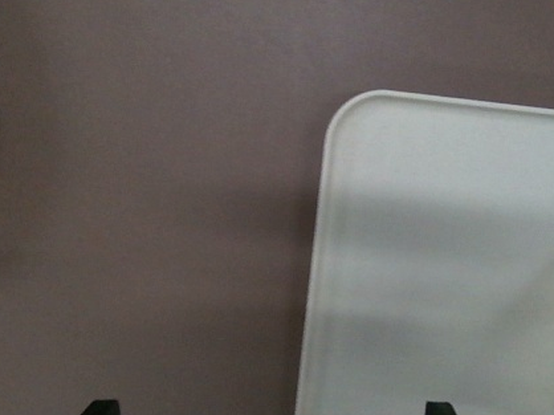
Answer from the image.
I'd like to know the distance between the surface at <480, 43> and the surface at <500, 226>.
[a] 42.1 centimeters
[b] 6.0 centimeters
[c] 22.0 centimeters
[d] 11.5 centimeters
d
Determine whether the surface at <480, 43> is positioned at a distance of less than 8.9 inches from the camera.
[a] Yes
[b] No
b
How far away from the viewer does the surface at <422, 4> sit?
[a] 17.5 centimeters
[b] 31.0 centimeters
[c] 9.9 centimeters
b
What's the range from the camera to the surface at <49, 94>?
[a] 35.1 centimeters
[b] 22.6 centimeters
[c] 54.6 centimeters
a
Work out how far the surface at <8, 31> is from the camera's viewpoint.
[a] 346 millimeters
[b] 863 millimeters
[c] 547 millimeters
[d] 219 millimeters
a
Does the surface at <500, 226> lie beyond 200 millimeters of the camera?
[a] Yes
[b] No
a
